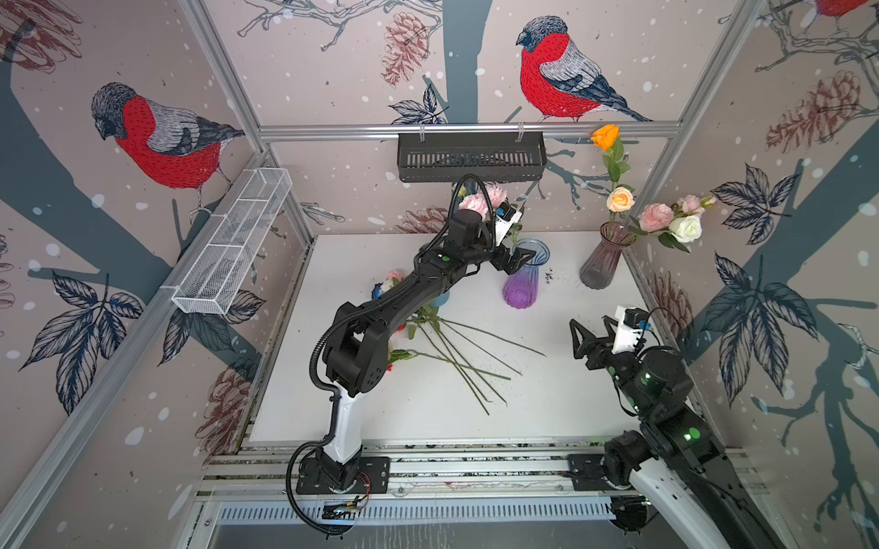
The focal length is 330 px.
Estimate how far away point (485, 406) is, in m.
0.84
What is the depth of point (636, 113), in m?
0.95
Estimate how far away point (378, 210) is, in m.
1.22
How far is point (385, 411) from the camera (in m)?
0.84
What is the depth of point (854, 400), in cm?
55.1
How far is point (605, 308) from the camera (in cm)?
105.6
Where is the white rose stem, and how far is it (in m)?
(683, 230), 0.668 m
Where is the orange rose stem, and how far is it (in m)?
(605, 136), 0.905 m
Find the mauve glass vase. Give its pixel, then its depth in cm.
(597, 271), 106.2 cm
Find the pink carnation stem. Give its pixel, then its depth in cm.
(657, 217), 82.9 cm
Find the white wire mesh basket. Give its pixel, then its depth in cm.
(256, 197), 91.9 cm
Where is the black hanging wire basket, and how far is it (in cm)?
(443, 159), 109.7 cm
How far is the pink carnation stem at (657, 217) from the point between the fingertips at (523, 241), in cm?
33.7
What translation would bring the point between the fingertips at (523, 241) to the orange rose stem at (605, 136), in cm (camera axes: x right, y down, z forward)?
23.9, -29.1, 7.3
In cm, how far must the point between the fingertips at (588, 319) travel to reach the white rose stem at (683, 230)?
25.8
